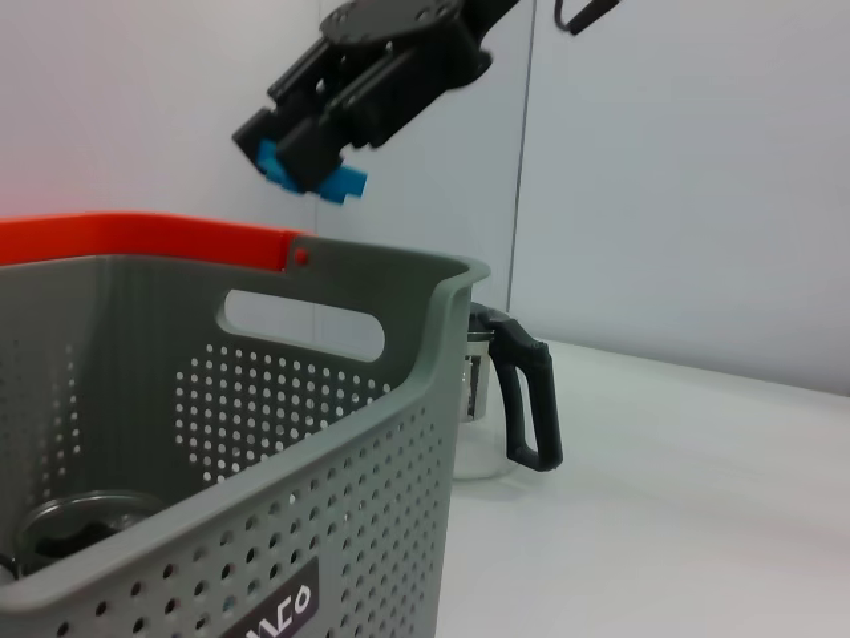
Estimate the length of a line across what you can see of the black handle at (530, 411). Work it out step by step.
Physical span: about 11.1 cm
Edge pixels: (507, 315), (545, 470)
Span in pixels = sqrt((545 - 507)^2 + (470 - 315)^2) = 160 px
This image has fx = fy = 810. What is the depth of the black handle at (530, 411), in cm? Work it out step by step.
Distance = focal length * physical span / span in pixels = 810 * 11.1 / 160 = 56.2 cm
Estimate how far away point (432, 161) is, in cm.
80.6
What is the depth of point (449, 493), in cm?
37.8
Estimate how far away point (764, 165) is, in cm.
84.5
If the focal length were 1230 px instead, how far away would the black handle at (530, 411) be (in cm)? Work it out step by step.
Distance = focal length * physical span / span in pixels = 1230 * 11.1 / 160 = 85.3 cm
